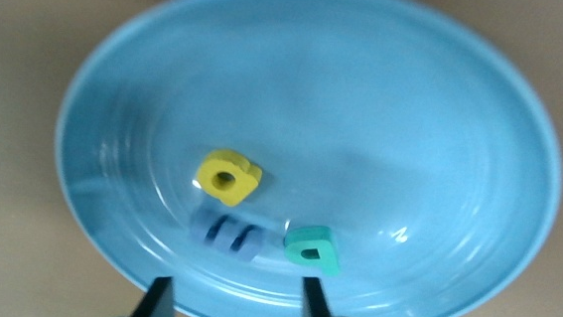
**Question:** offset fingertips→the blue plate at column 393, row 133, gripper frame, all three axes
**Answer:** Approximately 2.5 inches right, 2.7 inches up and 0.2 inches back.

